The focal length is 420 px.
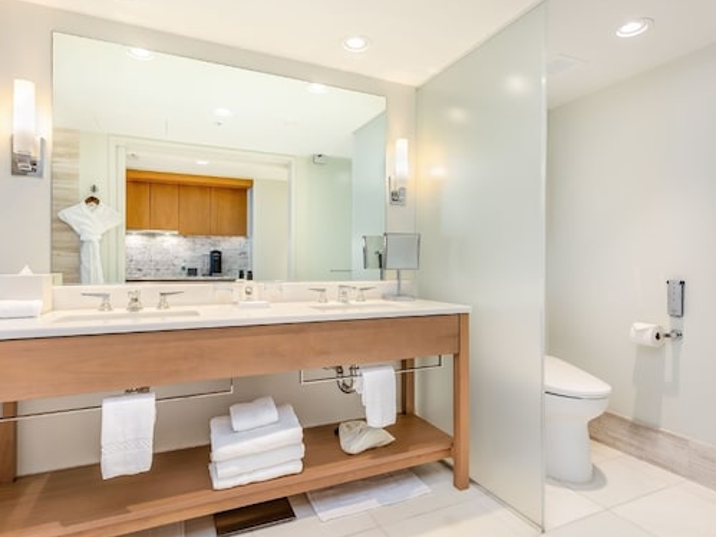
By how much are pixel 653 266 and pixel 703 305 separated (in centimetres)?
31

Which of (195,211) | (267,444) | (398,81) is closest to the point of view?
(267,444)

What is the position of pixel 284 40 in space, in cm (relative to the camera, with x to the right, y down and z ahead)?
(-35, -110, 204)

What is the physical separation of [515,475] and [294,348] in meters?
1.11

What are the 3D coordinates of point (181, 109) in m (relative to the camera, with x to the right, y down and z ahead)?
(-0.86, -0.78, 2.10)

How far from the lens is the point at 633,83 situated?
91.2 inches

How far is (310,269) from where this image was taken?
2.31m

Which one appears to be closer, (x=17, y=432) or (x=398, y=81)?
(x=17, y=432)

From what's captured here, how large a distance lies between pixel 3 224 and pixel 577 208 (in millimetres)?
2993

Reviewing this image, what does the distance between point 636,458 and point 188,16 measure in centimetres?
315

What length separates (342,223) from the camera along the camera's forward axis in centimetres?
240

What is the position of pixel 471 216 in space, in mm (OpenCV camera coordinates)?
(570, -262, 2074)

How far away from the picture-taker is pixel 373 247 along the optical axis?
2.40 meters

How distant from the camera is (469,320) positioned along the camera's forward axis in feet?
6.70

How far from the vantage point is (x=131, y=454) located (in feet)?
4.73

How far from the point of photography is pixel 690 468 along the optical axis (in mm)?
2020

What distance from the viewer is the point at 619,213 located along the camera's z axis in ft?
7.85

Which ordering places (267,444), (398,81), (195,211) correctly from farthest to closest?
(398,81) > (195,211) > (267,444)

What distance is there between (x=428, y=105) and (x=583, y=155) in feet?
3.53

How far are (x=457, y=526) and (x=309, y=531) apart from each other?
0.60 m

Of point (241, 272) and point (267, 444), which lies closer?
point (267, 444)

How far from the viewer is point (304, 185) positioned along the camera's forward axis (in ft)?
7.59
